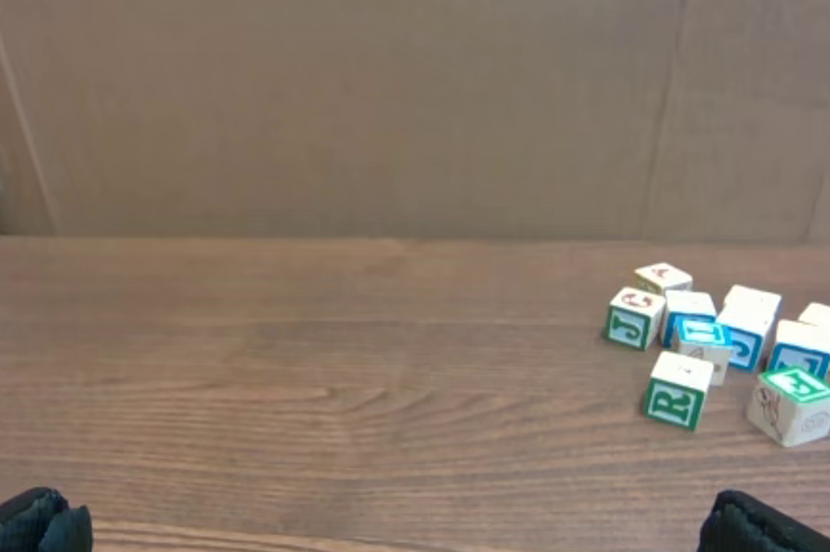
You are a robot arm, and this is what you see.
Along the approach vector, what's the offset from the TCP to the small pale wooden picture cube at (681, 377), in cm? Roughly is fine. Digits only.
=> 23
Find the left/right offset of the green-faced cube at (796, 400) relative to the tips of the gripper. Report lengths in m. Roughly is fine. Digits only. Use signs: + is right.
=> +0.23
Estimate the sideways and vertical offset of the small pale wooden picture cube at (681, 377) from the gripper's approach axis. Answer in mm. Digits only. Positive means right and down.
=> [+177, +120]
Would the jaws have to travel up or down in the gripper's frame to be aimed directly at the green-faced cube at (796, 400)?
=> down
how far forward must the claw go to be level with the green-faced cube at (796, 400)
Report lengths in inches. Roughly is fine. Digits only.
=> 8
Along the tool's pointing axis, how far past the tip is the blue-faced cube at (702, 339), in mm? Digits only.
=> 264
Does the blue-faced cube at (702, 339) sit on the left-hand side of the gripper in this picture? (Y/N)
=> N.
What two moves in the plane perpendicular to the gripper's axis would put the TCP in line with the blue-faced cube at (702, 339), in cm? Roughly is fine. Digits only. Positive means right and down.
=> [+21, +12]
